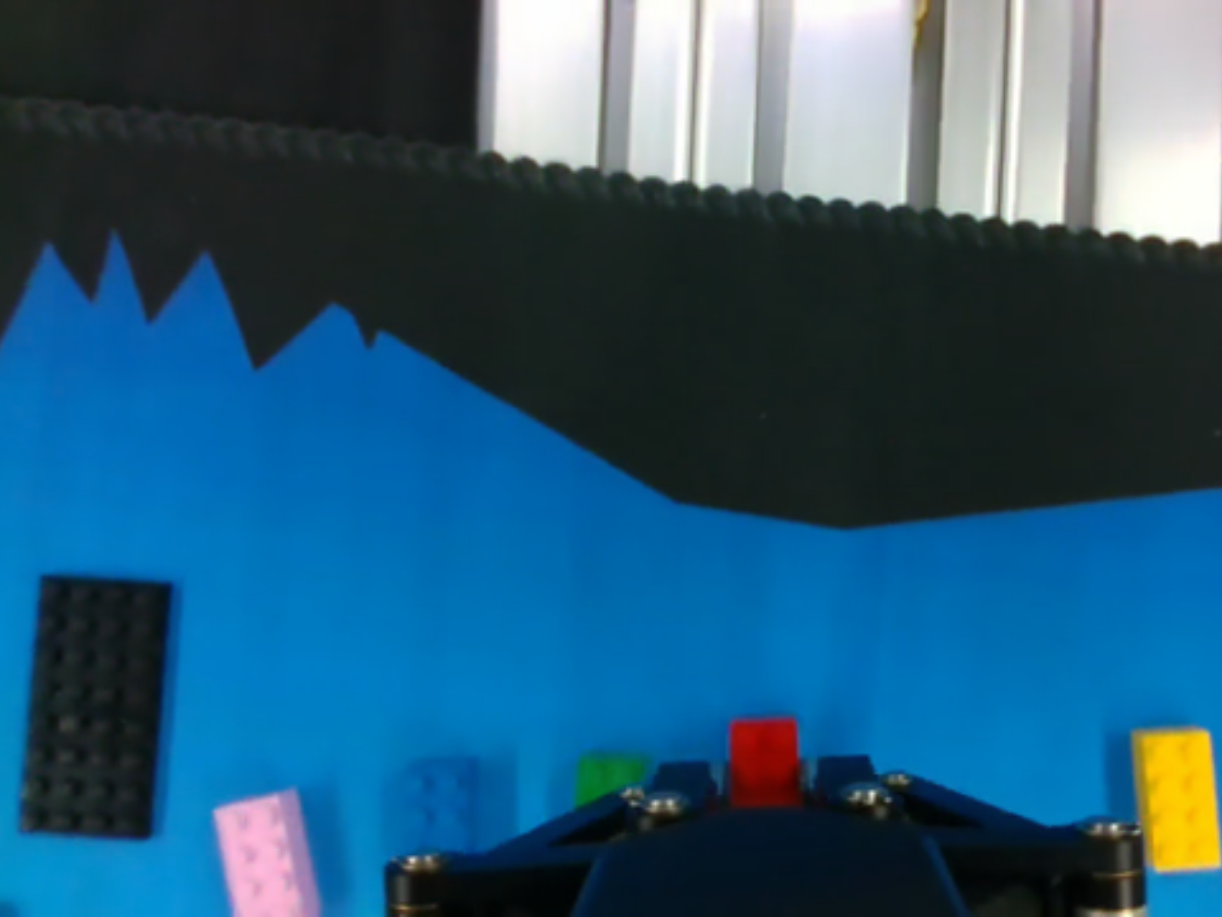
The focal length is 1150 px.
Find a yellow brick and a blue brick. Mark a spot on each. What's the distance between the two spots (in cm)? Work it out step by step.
Yellow brick: pixel (1177, 785), depth: about 28.5 cm
Blue brick: pixel (436, 788), depth: about 28.8 cm
Gap in the image plane: about 18.4 cm
Depth gap = 28.8 - 28.5 = 0.3 cm
Straight-line distance = sqrt(gap in the image plane^2 + depth gap^2) = sqrt(18.4^2 + 0.3^2) = 18.4 cm
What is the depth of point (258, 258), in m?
0.303
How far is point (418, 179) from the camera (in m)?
0.305
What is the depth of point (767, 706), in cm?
29.2
